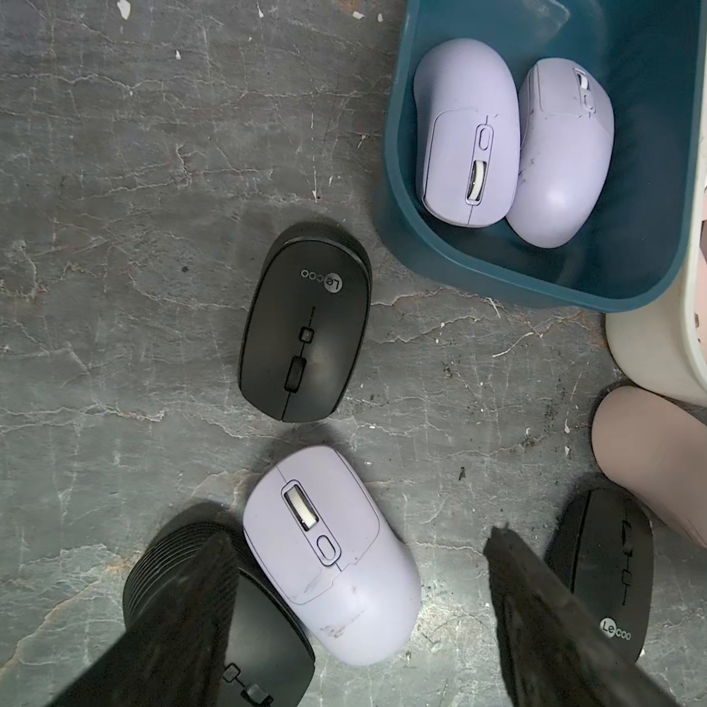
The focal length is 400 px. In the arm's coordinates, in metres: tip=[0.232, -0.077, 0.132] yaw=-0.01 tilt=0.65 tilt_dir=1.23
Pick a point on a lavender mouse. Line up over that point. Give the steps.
Lavender mouse: pixel (328, 554)
Spot straight below the gripper: (313, 480)
Gap right in the image ~ 0.006 m
Gap up in the image ~ -0.029 m
Image right, in the arm's axes = (cos(yaw), sin(yaw)) = (cos(-0.01), sin(-0.01)) = (1.000, -0.010)
Image up, in the arm's axes = (-sin(yaw), cos(yaw)) = (0.010, 1.000)
Move = gap right * image right + gap up * image up = 0.006 * (1.000, -0.010) + (-0.029) * (0.010, 1.000) = (0.006, -0.029) m
Target = tip + move = (0.232, -0.077) + (0.006, -0.029) = (0.238, -0.106) m
Distance to move = sqrt(0.006**2 + (-0.029)**2) = 0.030 m
Already lined up (within 0.02 m)? 0.030 >= 0.02, so no
